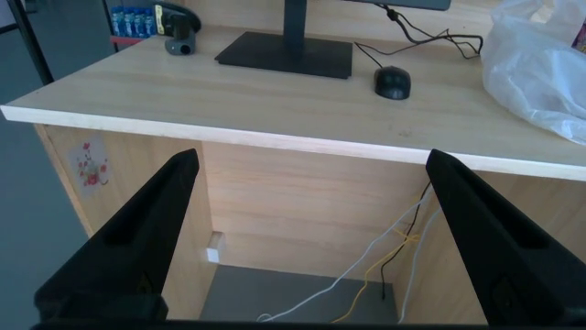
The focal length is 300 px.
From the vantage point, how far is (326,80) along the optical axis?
1.517 feet

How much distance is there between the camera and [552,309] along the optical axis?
66 millimetres

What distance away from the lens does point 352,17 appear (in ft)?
2.270

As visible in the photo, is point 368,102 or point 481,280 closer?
point 481,280

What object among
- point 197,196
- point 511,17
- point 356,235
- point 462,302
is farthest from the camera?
point 356,235

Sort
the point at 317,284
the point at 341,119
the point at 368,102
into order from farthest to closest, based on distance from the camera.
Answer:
the point at 317,284
the point at 368,102
the point at 341,119

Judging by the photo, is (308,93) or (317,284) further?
(317,284)

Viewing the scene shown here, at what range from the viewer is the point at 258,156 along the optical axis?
0.889 m

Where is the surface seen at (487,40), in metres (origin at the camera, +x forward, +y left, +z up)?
(0.517, -0.338, 0.227)

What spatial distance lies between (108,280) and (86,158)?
1.477ft

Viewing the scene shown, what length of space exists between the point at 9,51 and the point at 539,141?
3631 mm

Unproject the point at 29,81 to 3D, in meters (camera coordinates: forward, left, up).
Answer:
(2.281, 2.065, 0.694)

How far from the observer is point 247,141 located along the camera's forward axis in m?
0.321

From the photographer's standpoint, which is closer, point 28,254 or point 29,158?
point 28,254

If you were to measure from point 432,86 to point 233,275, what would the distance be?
1032 mm

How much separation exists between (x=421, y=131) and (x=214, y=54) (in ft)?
1.217

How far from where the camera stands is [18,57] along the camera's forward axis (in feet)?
8.112

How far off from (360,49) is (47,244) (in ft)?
4.903

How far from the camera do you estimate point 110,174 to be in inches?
19.22

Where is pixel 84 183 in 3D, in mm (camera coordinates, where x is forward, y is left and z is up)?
(436, 312, -20)

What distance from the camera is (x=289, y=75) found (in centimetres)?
46.7

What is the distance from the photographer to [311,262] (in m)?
1.179

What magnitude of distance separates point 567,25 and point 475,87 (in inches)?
5.16
